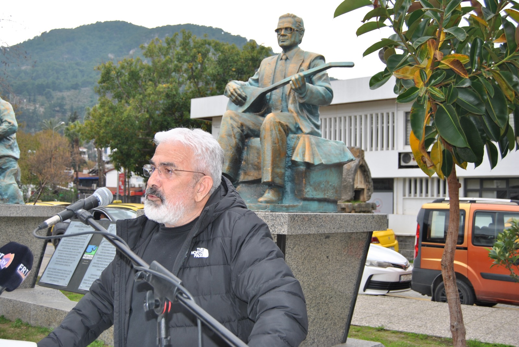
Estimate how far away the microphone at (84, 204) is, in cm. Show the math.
Opposite edges: (38, 228), (111, 192)
Real span across the view ~ 35.5 cm
Span in the image = sqrt((111 - 38)**2 + (228 - 192)**2) = 81 px
Focal length ~ 500 px
Distance = focal length * real span / span in the image = 500 * 35.5 / 81 = 219.1 cm
